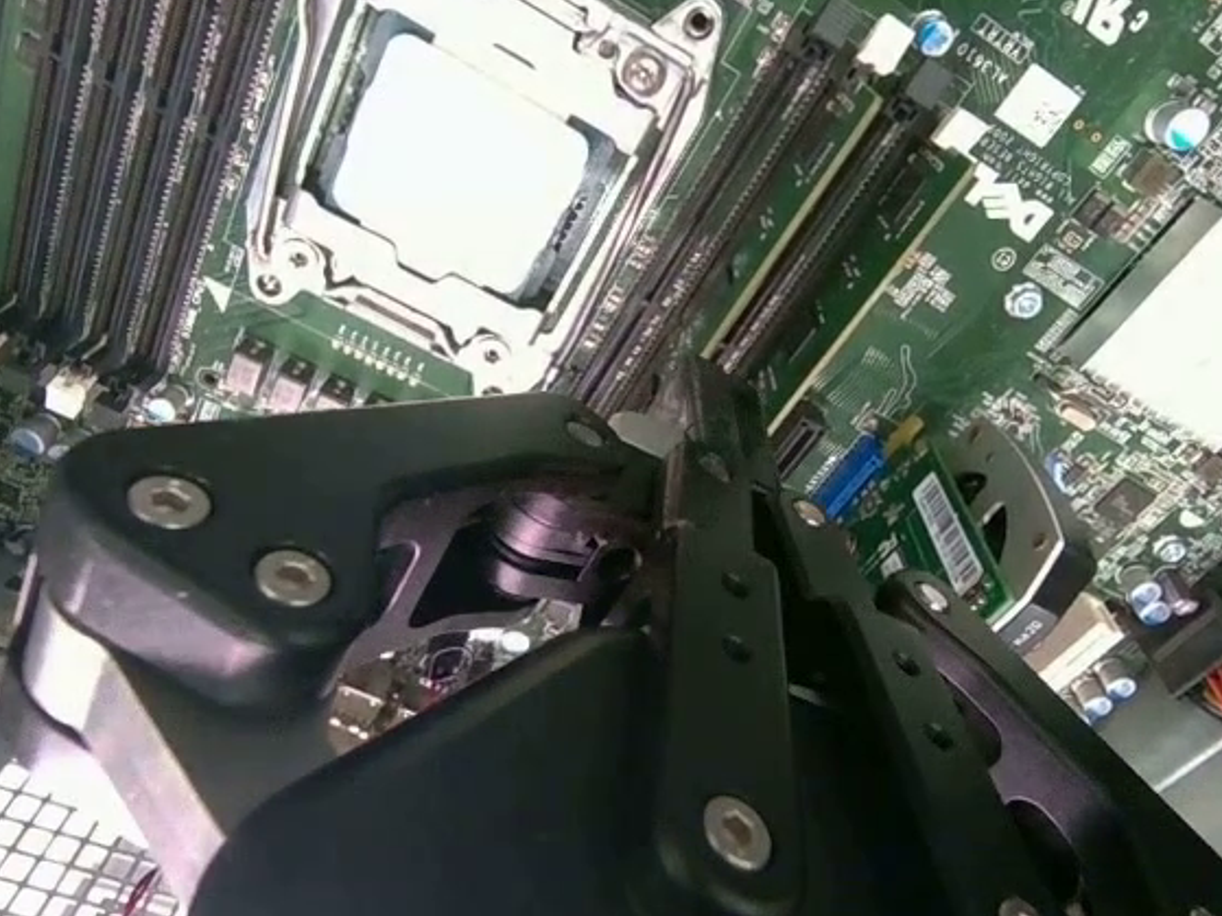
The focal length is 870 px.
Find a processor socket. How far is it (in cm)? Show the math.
Location: (479, 127)
Edge pixels: (275, 106), (644, 209)
Apparent span = √((644 - 275)² + (209 - 106)²) = 383 px
Physical span ≈ 7.7 cm
Depth = focal length × physical span / apparent span = 870 × 7.7 / 383 = 17.5 cm
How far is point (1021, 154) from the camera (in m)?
0.177
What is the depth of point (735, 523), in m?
0.116
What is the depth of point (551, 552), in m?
0.116
